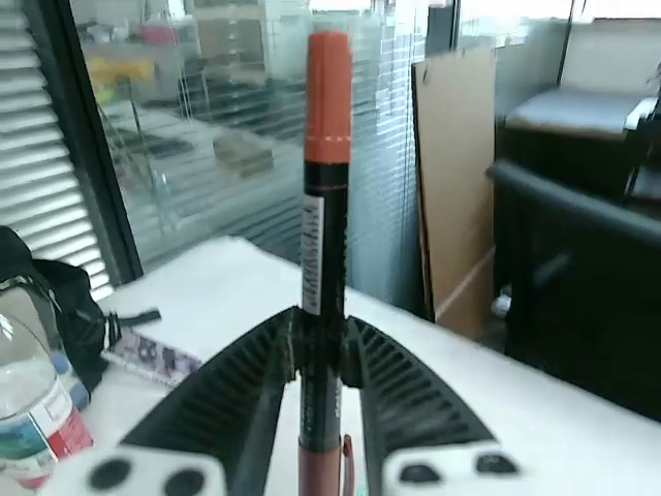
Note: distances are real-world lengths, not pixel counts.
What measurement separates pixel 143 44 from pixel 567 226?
603mm

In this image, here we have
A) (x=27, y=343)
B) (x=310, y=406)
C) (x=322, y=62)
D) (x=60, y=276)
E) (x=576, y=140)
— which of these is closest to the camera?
(x=322, y=62)

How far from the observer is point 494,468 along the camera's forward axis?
0.240 ft

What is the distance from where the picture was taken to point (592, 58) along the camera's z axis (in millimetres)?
1613

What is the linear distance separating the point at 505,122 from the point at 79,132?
121.3 centimetres

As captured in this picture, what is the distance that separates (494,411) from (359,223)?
71.2 cm

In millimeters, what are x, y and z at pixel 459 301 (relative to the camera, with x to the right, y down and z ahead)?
(339, 153, 1341)

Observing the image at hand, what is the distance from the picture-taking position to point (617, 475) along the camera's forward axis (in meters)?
0.410

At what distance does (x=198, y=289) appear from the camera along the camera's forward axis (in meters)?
0.680

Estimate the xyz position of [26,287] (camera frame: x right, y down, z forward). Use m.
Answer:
(-0.279, 0.035, 0.414)

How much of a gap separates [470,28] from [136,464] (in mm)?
1298

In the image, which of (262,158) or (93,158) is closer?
(93,158)

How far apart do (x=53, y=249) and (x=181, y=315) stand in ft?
0.623

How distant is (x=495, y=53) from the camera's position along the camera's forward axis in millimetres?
1237

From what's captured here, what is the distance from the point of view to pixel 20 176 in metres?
0.572

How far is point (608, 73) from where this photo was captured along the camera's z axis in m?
1.602

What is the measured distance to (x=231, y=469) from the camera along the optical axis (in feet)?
0.249

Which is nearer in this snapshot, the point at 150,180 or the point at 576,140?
the point at 150,180

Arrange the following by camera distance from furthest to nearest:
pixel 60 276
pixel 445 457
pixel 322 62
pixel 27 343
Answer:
pixel 60 276 > pixel 27 343 > pixel 322 62 > pixel 445 457

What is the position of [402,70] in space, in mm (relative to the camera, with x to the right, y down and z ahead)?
(143, -416, 1093)

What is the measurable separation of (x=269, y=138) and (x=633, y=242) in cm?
62.3

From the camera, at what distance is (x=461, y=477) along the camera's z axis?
0.236ft

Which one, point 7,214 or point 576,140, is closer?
point 7,214
